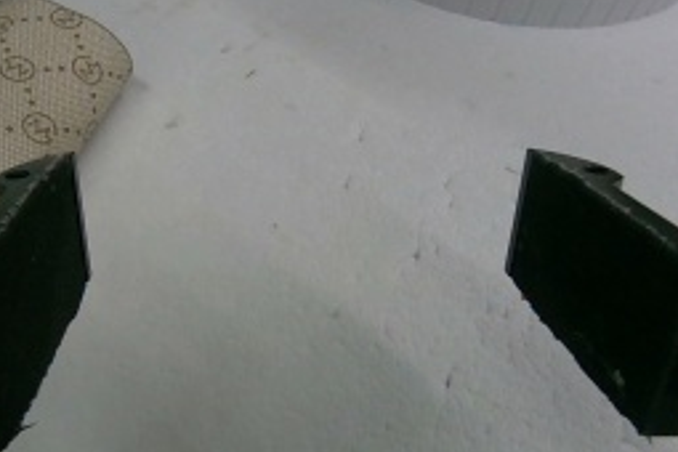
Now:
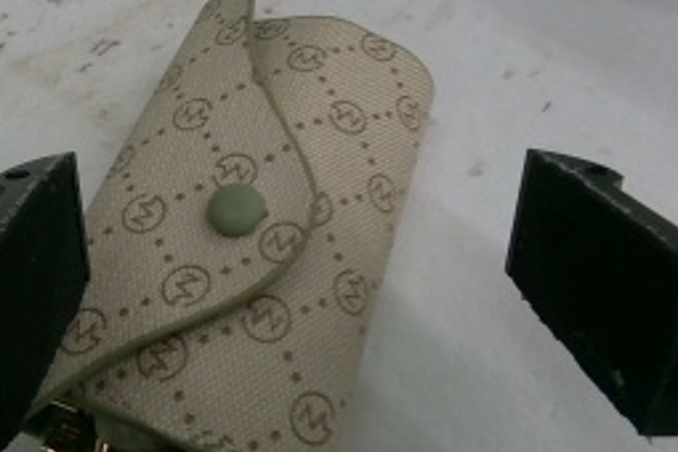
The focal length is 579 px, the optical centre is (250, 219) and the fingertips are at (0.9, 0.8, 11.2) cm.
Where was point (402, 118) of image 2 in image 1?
[77, 72]
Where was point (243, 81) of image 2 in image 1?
out of view
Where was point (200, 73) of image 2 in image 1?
out of view
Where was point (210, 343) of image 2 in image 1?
out of view
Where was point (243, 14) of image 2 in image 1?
out of view
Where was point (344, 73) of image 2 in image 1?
[26, 36]
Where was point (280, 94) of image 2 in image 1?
out of view
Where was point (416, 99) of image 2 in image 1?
[97, 59]
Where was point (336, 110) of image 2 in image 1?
[7, 63]
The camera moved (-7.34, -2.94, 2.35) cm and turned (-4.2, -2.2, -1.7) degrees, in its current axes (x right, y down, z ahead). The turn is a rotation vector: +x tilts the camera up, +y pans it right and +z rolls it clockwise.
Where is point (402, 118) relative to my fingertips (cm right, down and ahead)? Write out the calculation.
In image 1: (77, 72)
Lens distortion: small
Corrected for the turn = (77, 72) rotated by (4.2, 2.2, 1.7) degrees = (103, 23)
Disparity in x = 103 − 402 = -299 px
Pixels from centre = 103 − 250 = -147 px
Depth = (focal length × move right − pixels from centre × move ahead) / disparity = (579 × (-7.34) − (-147) × 2.35) / (-299) = (-4249.86 − (-345.45)) / (-299) = -3904.41 / (-299) = 13.1 cm
Right of the camera = (x − centre x) × depth / focal length = (402 − 250) × 13.1 / 579 = 3.4 cm
Down from the camera = (y − centre y) × depth / focal length = (118 − 219) × 13.1 / 579 = -2.3 cm
Offset = (right, down, depth) − fingertips = (3.4, -2.3, 13.1) − (0.9, 0.8, 11.2) = (2.5, -3.1, 1.9) cm
Is that point where the fingertips would close? no
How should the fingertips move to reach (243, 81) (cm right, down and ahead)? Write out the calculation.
In image 1: out of view, so can't triangulate
Depth by eye ≈ 11.8 cm
Right of the camera = (x − centre x) × depth / focal length = (243 − 250) × 11.8 / 579 = -0.1 cm
Down from the camera = (y − centre y) × depth / focal length = (81 − 219) × 11.8 / 579 = -2.8 cm
Offset = (right, down, depth) − fingertips = (-0.1, -2.8, 11.8) − (0.9, 0.8, 11.2) = (-1.0, -3.6, 0.6) cm
Is that point where the fingertips would close? no
